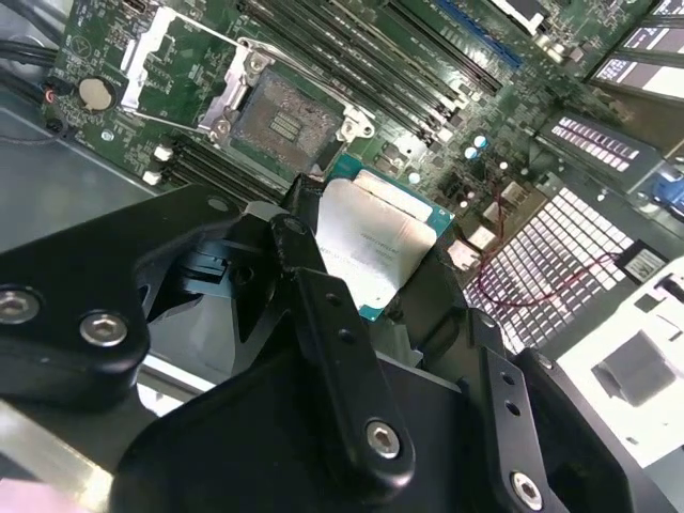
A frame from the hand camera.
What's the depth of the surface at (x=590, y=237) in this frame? I'd estimate 22.1 cm.
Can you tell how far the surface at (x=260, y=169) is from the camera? Roughly 29.9 cm from the viewpoint.
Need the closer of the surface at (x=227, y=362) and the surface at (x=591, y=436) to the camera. The surface at (x=591, y=436) is closest.
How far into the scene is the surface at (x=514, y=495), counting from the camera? 6.6 cm or so.
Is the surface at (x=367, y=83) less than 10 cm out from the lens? No
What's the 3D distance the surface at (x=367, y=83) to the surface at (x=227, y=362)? ~19.0 cm
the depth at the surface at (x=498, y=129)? The camera is 28.6 cm from the surface at (x=498, y=129).
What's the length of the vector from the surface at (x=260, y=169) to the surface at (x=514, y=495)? About 26.7 cm apart.
